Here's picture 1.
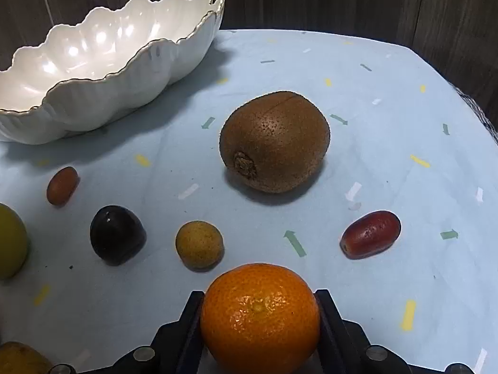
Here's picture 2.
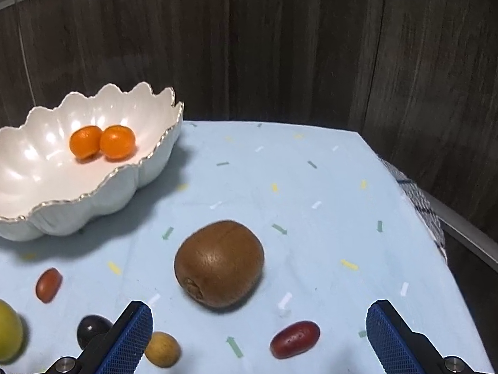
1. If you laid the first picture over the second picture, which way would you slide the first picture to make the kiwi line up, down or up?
down
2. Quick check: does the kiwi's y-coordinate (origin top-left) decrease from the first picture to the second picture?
no
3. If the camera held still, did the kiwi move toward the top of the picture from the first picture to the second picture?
no
